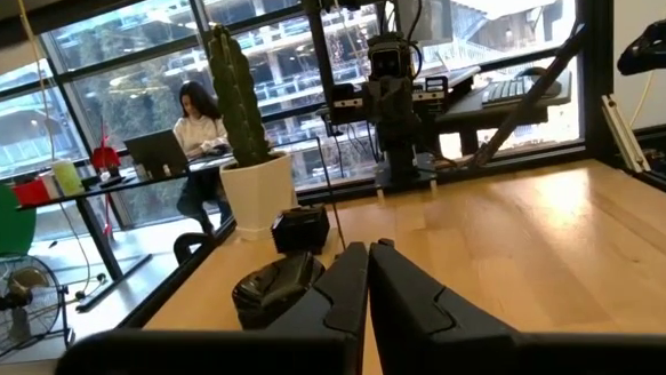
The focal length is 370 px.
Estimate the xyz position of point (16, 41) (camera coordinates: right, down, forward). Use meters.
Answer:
(-2.550, -1.173, 2.984)

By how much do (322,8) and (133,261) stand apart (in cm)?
264.5

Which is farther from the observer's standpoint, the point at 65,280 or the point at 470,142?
the point at 65,280

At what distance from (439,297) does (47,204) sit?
9.330 ft

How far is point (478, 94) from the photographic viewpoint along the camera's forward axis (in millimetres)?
1248

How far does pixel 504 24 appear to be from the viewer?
296.5 centimetres

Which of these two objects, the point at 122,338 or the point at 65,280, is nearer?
the point at 122,338

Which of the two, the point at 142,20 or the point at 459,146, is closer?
the point at 459,146

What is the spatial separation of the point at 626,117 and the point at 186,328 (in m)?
0.767

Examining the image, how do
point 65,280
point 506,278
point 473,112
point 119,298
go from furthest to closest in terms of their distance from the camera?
1. point 65,280
2. point 119,298
3. point 473,112
4. point 506,278

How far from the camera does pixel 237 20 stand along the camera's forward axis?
3.138 m

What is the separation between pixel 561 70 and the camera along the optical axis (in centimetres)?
65.2

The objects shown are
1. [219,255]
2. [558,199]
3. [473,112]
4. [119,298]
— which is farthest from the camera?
[119,298]

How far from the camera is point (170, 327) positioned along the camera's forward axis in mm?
464

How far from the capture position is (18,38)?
2980mm

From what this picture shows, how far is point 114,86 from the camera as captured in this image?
10.995 ft

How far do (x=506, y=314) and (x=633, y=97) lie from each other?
588 millimetres

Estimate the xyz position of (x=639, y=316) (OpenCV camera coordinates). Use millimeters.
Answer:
(266, 112, 314)

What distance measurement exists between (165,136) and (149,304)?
190.9 cm

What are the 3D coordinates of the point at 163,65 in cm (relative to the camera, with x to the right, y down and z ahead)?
(-147.9, -106.4, 324.2)

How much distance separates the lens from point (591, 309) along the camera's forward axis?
33.4 centimetres

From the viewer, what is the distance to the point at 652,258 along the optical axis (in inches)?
15.04

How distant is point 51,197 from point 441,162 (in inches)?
95.66
